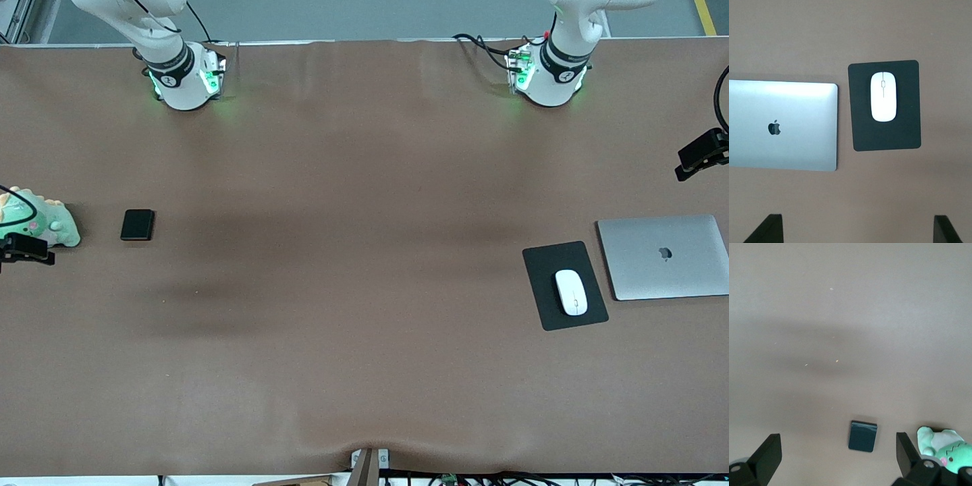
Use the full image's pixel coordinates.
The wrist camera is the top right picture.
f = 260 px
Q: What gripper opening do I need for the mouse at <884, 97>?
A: I'd put it at 5.7 centimeters.
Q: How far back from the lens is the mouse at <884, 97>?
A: Around 58.5 centimeters.
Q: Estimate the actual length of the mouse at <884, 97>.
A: close to 11.3 centimeters
